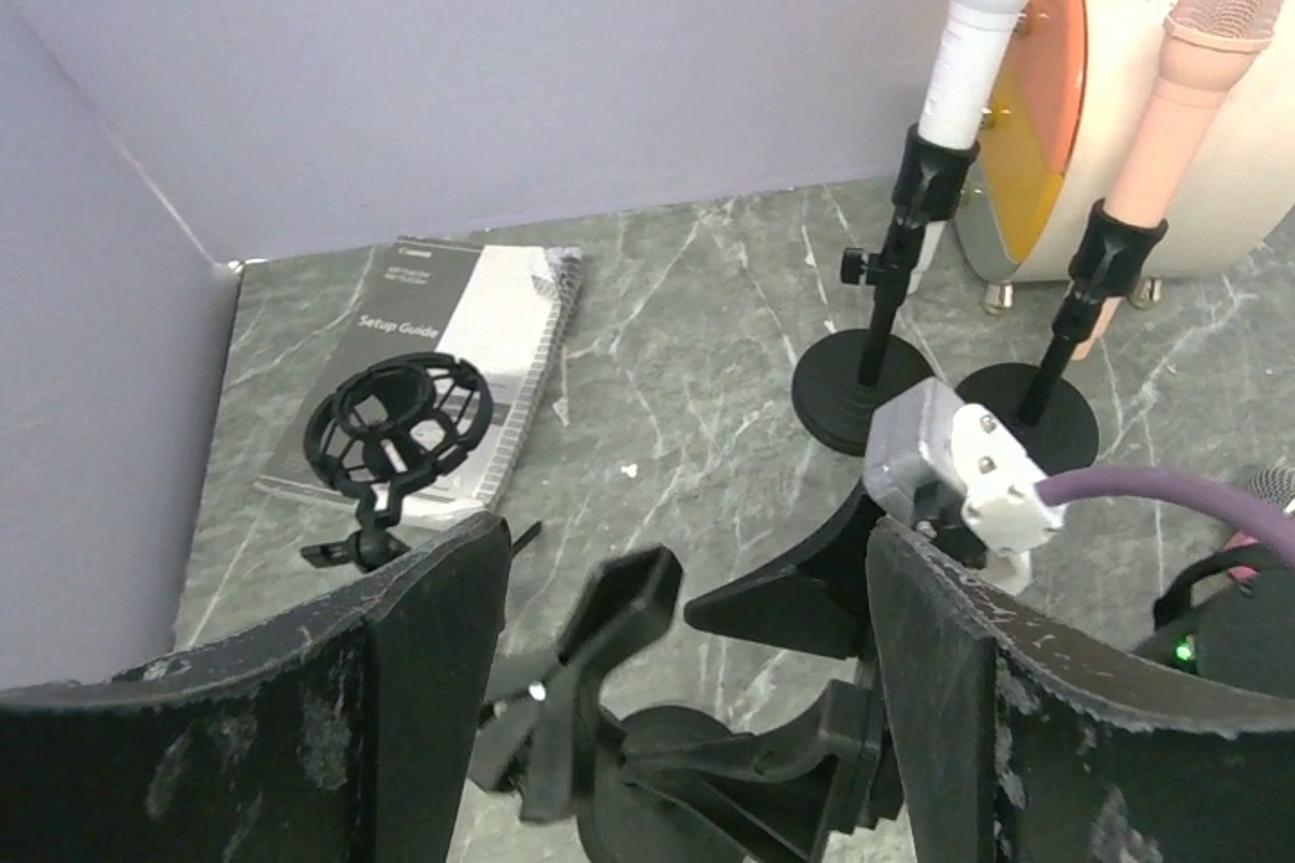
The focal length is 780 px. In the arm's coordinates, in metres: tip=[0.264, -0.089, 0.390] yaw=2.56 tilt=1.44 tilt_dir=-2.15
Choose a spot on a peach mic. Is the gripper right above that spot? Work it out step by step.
Peach mic: at (1216, 40)
Spot straight below the gripper: (707, 791)
Offset right in the image ≈ 0.240 m
Offset up in the image ≈ 0.292 m
Image right, in the arm's axes = (cos(yaw), sin(yaw)) = (cos(2.56), sin(2.56)) = (-0.836, 0.549)
Image up, in the arm's axes = (-sin(yaw), cos(yaw)) = (-0.549, -0.836)
Move = offset right * image right + offset up * image up = 0.240 * (-0.836, 0.549) + 0.292 * (-0.549, -0.836) = (-0.361, -0.112) m
Target = tip + move = (0.264, -0.089) + (-0.361, -0.112) = (-0.097, -0.201) m
Length of the move = sqrt((-0.361)^2 + (-0.112)^2) = 0.378 m
Lined up (within 0.02 m)? 0.378 >= 0.02, so no
